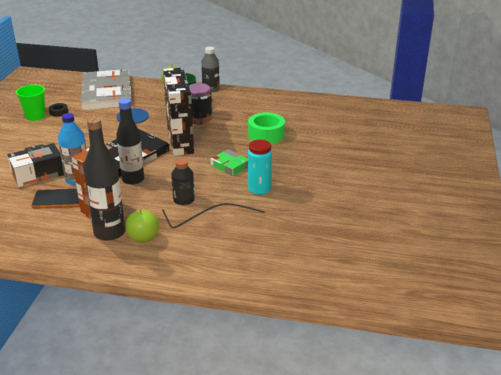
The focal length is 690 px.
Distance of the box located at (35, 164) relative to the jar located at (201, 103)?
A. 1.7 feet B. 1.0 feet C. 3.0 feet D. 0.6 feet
A

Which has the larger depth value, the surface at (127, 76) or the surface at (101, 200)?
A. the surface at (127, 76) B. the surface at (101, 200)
A

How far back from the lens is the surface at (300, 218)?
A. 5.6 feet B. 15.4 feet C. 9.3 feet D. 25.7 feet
A

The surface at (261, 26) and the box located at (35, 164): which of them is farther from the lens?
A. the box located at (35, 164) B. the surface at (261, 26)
B

